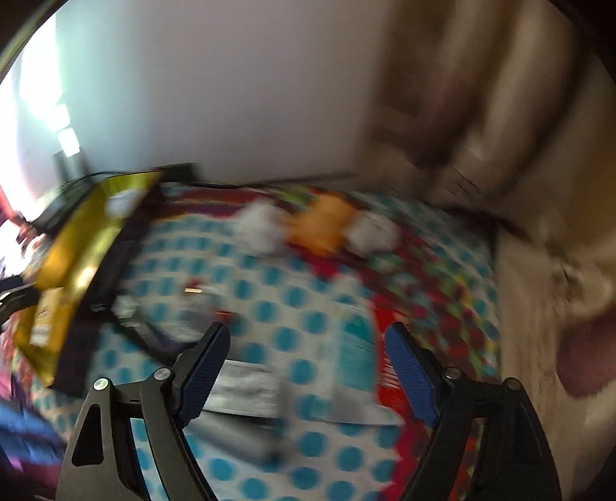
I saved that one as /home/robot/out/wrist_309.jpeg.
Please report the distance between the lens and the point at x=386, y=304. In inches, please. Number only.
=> 9.1
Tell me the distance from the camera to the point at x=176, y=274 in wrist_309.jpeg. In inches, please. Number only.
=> 9.8
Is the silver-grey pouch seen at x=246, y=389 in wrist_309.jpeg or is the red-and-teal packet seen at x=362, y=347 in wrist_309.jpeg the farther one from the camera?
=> red-and-teal packet
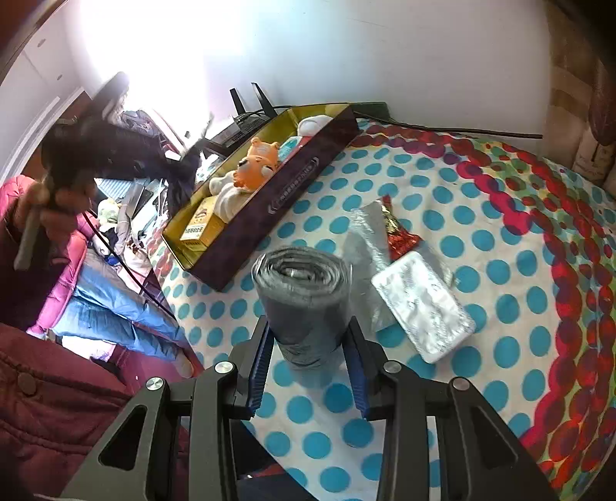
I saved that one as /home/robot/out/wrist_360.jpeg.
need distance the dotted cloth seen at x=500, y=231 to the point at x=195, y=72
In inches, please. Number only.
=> 34.4
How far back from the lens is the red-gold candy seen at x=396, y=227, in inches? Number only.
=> 8.1
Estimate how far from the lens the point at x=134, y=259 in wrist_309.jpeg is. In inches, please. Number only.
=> 10.2
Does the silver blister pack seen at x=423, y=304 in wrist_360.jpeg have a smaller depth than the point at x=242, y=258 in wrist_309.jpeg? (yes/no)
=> Yes.
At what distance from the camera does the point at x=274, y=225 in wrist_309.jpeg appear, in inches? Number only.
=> 9.3
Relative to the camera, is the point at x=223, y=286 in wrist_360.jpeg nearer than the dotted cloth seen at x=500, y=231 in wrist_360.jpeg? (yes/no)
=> No.
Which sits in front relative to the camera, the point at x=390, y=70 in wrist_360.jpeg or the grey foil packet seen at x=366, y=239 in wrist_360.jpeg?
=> grey foil packet seen at x=366, y=239 in wrist_360.jpeg
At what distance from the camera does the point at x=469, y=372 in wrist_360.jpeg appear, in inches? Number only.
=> 5.0
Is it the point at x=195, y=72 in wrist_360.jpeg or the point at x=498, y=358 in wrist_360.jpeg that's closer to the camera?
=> point at x=498, y=358 in wrist_360.jpeg
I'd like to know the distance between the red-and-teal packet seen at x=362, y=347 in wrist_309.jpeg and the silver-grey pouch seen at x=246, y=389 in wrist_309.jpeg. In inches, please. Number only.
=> 4.0
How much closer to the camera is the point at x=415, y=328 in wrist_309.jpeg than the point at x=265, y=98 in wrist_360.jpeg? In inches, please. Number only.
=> 8.9
